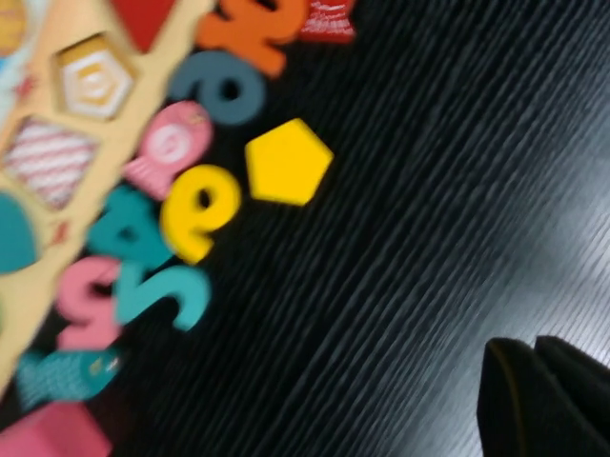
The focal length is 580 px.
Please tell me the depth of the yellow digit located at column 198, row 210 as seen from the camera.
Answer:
0.250 m
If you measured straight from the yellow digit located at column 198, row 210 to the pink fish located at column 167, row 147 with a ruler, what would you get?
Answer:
0.030 m
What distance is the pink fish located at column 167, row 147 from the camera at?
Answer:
0.246 m
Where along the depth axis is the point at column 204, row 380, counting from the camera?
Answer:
0.257 m
